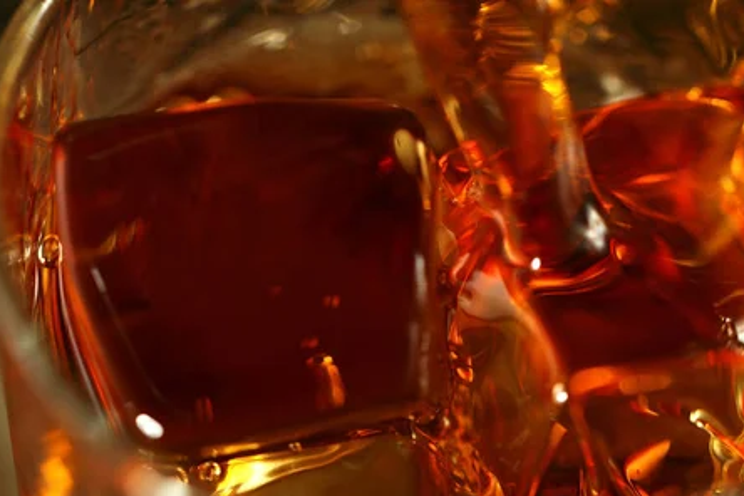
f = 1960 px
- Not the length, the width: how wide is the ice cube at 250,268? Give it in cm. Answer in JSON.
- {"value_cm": 3.3}
